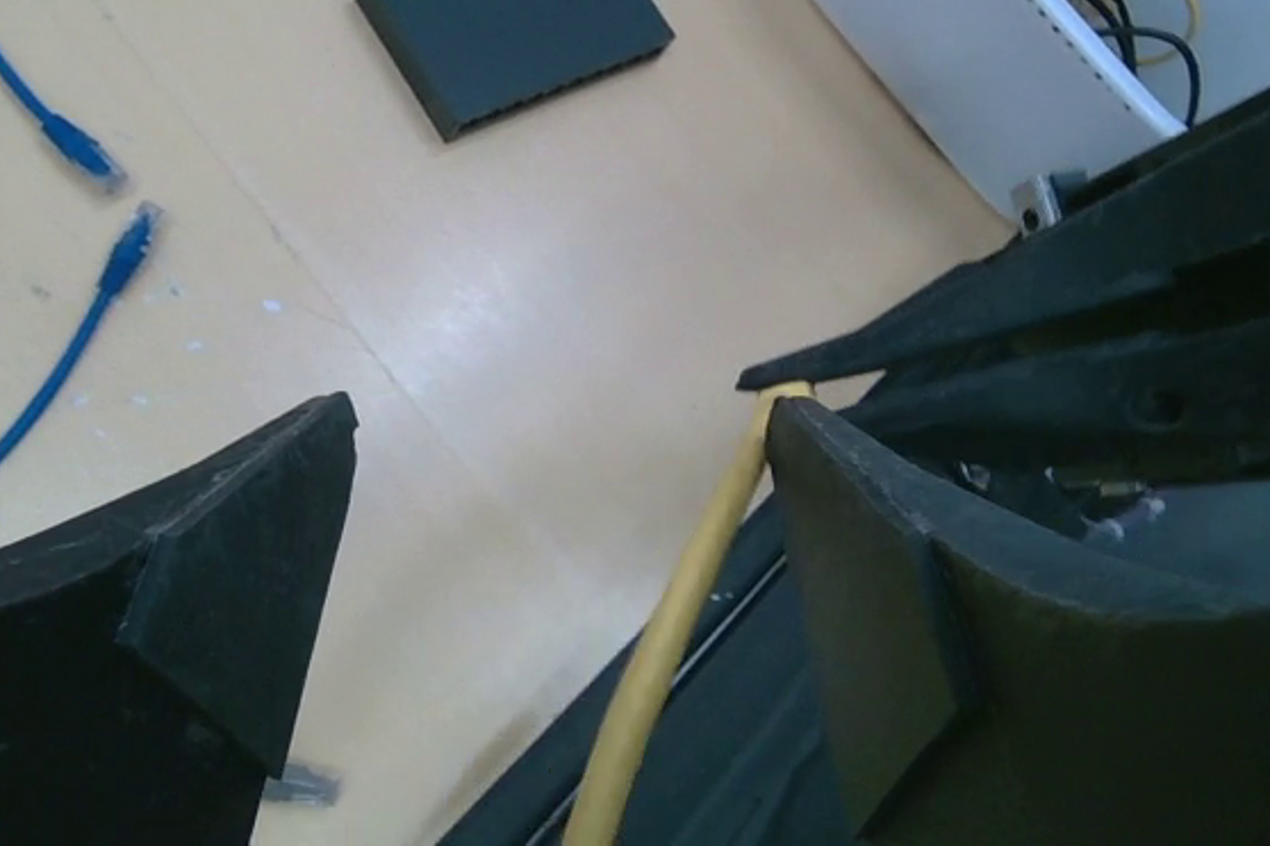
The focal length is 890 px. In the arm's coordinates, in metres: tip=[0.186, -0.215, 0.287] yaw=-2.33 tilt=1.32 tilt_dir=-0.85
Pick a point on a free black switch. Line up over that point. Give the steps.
Free black switch: at (517, 17)
Spot straight below the gripper: (365, 592)
Offset right in the picture ~ 0.047 m
Offset up in the picture ~ 0.304 m
Picture right, in the arm's axes = (cos(yaw), sin(yaw)) = (cos(-2.33), sin(-2.33)) = (-0.688, -0.725)
Picture up, in the arm's axes = (-sin(yaw), cos(yaw)) = (0.725, -0.688)
Move = offset right * picture right + offset up * picture up = 0.047 * (-0.688, -0.725) + 0.304 * (0.725, -0.688) = (0.188, -0.243) m
Target = tip + move = (0.186, -0.215) + (0.188, -0.243) = (0.374, -0.458) m
Distance to move = sqrt(0.188**2 + (-0.243)**2) = 0.307 m
Lined up before moving (within 0.02 m)? 0.307 >= 0.02, so no
